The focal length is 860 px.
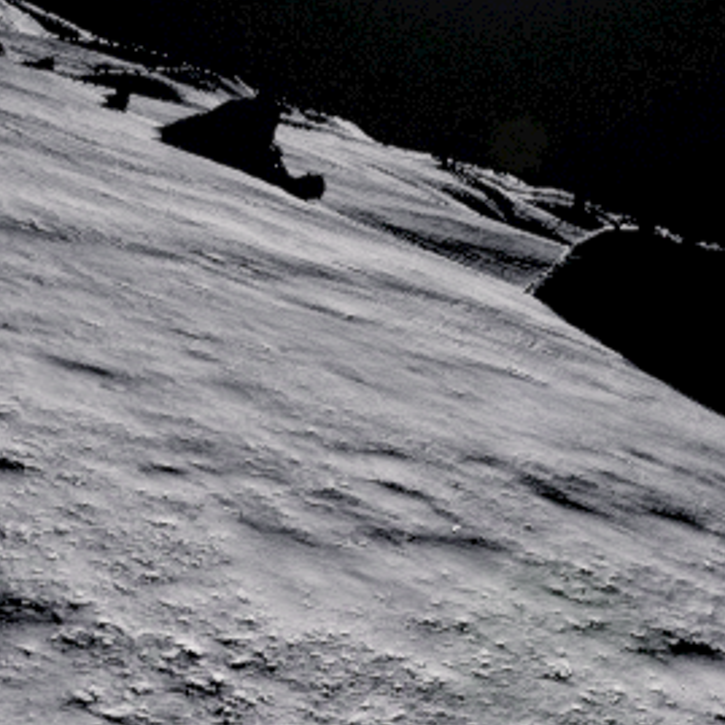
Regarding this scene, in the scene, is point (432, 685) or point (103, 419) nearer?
point (432, 685)

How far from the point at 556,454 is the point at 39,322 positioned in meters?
6.98

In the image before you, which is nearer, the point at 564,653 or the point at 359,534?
the point at 564,653

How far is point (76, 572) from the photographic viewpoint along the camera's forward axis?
20.3 ft

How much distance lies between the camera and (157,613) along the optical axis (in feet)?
19.4

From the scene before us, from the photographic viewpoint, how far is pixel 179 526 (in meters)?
7.16

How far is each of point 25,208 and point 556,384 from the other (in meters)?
11.8

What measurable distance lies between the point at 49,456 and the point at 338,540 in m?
2.46

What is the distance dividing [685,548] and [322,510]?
4438mm

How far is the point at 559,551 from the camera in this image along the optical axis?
28.1 ft

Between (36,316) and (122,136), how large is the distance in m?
37.8

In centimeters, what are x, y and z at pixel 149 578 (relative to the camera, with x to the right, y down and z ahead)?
(-132, 138, 631)

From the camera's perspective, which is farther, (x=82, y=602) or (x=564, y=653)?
(x=564, y=653)

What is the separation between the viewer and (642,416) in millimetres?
16555

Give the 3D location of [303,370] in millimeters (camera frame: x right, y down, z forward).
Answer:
(-721, 54, 12767)

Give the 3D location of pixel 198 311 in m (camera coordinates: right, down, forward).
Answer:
(-2.48, -0.90, 14.61)

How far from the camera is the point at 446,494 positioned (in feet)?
30.6

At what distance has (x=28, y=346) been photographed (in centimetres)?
1072

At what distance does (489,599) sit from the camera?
7.20m

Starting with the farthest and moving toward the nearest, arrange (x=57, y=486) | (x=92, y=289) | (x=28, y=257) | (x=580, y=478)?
(x=28, y=257)
(x=92, y=289)
(x=580, y=478)
(x=57, y=486)

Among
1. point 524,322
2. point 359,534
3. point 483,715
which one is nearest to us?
point 483,715

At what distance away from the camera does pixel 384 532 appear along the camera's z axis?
8.02 metres

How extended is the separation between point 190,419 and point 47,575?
3661mm
